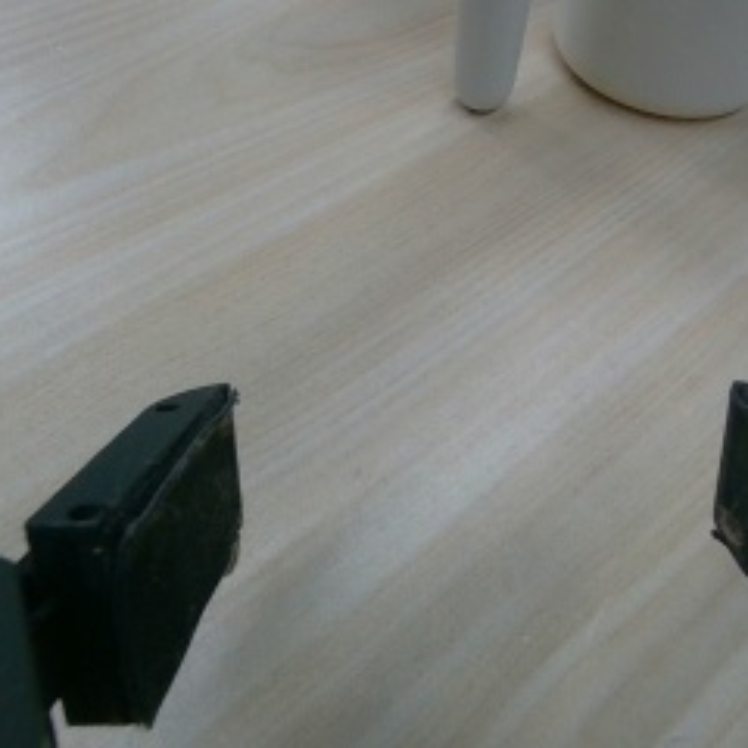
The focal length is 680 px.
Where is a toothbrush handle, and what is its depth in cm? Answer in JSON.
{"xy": [493, 76], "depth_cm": 18.4}
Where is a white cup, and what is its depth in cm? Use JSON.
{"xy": [680, 57], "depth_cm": 18.3}
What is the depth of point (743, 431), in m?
0.092
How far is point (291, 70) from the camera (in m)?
0.202
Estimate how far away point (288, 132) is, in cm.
18.7
